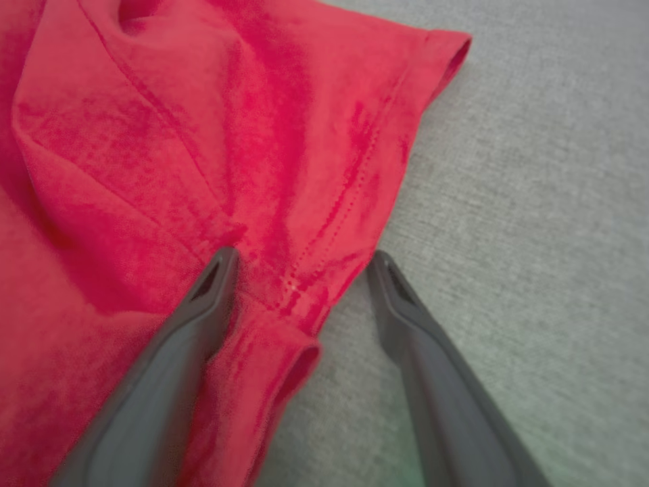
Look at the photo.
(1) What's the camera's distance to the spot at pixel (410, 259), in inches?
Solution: 3.9 in.
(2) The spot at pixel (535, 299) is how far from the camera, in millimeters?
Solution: 96 mm.
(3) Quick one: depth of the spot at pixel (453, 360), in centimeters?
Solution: 7.0 cm.
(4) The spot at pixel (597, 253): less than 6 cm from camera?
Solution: No.
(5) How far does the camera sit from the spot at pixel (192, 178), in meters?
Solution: 0.102 m.
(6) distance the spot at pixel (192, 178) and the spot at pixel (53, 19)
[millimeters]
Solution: 78 mm.
